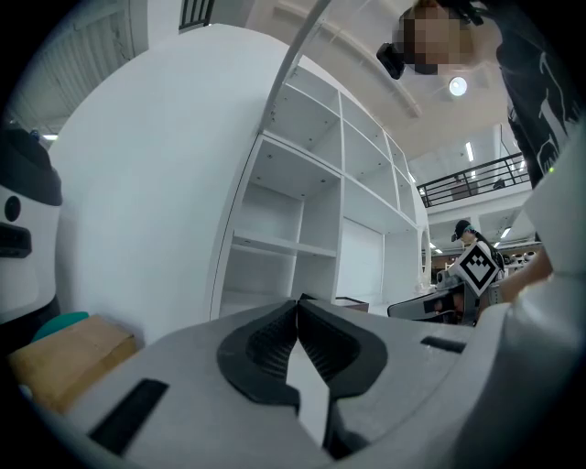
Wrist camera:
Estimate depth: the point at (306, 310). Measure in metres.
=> Approximately 0.095m.
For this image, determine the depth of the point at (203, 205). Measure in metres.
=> Approximately 0.429m.
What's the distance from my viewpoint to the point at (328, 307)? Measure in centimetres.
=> Approximately 9.4cm.
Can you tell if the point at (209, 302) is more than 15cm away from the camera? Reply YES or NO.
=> YES.
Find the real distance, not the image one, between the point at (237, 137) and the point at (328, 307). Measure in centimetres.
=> Approximately 69.8cm.
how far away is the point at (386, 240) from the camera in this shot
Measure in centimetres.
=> Approximately 88.1cm.
